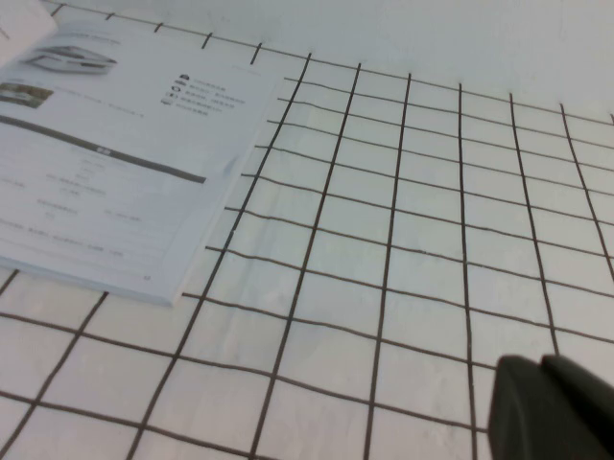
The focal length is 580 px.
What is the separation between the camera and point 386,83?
559 mm

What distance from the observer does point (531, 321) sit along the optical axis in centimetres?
35.2

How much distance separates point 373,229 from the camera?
1.290ft

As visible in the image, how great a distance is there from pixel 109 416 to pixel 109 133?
22.5 centimetres

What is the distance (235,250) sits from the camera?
356mm

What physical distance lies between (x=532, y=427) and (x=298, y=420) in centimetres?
20.0

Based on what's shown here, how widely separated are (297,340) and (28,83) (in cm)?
30.0

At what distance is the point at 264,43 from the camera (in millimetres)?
581

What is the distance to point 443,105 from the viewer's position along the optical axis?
54.4cm

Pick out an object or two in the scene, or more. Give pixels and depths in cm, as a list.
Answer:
- page [106, 164]: 39.3 cm

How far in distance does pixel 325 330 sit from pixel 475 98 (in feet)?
1.123

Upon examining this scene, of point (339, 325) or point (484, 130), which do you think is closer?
point (339, 325)

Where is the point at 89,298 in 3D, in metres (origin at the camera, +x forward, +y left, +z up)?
(0.312, 0.115, -0.030)

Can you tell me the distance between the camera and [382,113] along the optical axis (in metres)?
0.515

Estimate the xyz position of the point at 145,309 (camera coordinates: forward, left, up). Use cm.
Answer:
(31.3, 8.6, -3.6)

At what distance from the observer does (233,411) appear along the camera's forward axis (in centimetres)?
27.6

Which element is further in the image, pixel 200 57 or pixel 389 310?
pixel 200 57

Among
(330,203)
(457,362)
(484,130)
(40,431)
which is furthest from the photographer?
(484,130)
